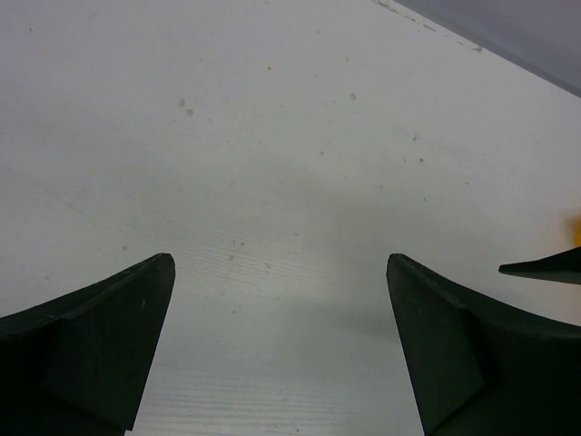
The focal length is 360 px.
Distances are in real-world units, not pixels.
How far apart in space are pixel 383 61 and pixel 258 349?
0.350 metres

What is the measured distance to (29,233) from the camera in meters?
0.254

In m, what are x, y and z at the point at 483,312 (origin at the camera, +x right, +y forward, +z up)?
(0.044, 0.082, -0.021)

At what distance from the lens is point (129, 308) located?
112 mm

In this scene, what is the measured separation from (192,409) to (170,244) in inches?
5.06

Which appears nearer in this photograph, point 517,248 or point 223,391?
point 223,391

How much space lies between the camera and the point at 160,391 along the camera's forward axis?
0.866ft

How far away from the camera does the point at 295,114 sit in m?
0.359

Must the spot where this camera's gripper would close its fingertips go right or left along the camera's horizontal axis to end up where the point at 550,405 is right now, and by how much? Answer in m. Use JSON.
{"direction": "right", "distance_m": 0.050}

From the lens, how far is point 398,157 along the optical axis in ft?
1.304

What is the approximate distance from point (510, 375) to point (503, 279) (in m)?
0.427

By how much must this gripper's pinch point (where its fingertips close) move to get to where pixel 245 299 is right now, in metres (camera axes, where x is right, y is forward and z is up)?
(-0.035, 0.154, -0.042)

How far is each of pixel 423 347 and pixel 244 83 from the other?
1.007ft

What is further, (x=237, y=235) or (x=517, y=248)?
(x=517, y=248)

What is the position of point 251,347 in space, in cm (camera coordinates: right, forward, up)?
(-3.8, 29.6, -10.6)

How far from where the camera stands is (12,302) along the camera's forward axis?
0.795 feet

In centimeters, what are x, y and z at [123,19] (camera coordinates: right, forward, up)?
(-15.6, 31.4, 18.0)

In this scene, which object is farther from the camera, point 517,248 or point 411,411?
point 517,248

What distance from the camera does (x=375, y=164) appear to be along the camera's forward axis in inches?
15.08

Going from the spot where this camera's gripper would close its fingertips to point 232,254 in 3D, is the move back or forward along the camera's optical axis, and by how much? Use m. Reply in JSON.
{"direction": "forward", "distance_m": 0.158}

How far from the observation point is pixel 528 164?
0.483 meters

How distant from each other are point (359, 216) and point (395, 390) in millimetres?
173

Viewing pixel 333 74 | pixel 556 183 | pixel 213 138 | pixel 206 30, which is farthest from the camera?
pixel 556 183

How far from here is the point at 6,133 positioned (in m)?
0.262

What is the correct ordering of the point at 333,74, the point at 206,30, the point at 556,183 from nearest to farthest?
the point at 206,30
the point at 333,74
the point at 556,183

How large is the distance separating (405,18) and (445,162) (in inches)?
7.67

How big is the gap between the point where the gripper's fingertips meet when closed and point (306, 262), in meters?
0.183
